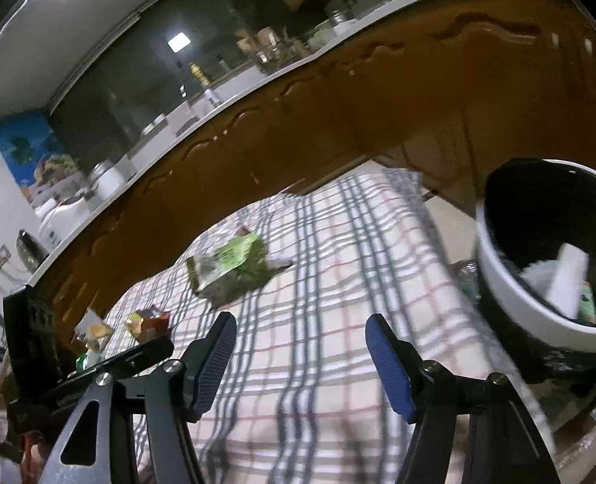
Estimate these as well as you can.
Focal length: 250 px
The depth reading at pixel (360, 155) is 152.3 centimeters.
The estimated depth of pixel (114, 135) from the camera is 170.0 centimeters.
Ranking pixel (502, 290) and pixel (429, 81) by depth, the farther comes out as pixel (429, 81).
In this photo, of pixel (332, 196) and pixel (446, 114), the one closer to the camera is pixel (332, 196).
